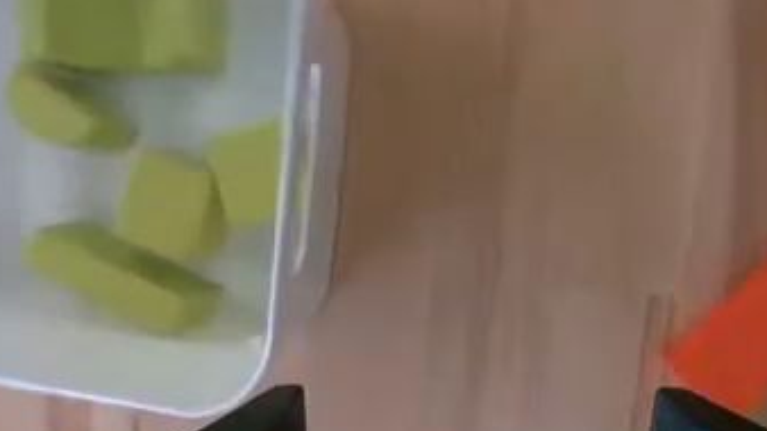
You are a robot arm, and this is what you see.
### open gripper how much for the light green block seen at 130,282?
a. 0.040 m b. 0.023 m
b

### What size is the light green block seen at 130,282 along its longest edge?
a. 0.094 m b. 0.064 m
b

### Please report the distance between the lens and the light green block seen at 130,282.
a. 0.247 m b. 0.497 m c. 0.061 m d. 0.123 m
a

